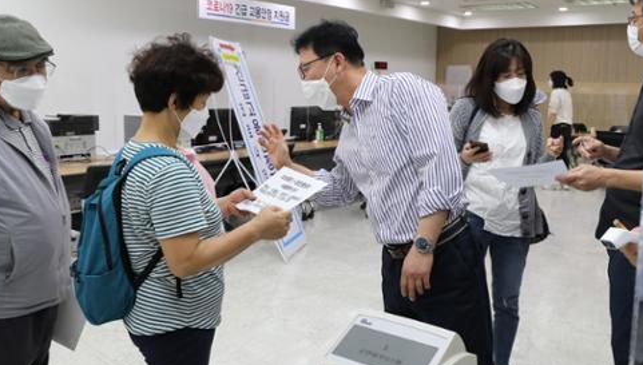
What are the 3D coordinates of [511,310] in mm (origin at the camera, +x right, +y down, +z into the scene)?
(817, 553, 2477)

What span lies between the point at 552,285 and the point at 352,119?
2932mm

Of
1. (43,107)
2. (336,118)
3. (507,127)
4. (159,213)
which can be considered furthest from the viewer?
(336,118)

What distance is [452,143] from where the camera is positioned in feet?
5.51

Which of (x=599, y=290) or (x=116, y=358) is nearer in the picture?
(x=116, y=358)

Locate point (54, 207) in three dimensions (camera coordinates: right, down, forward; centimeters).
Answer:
(-77, 7, 162)

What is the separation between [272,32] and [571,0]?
5.52 metres

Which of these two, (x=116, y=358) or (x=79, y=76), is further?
(x=79, y=76)

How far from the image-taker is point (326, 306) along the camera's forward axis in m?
3.66

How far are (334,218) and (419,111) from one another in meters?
4.67

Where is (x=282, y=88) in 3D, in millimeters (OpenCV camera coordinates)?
(-660, -1589, 9601)

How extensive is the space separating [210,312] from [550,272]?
11.8 feet

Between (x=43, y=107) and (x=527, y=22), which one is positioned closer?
(x=43, y=107)

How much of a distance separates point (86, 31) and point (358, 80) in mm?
5966

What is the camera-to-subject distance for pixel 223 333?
3.22m

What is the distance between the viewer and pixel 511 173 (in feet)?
5.71

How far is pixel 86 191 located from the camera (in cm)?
406

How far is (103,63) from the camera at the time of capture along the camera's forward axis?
700 centimetres

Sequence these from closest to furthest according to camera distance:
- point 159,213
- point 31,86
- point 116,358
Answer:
point 159,213 < point 31,86 < point 116,358

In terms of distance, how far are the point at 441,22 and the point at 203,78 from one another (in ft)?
38.6

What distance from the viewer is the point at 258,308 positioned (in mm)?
3614

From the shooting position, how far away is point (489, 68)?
2.29 metres

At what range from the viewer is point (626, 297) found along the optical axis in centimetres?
180
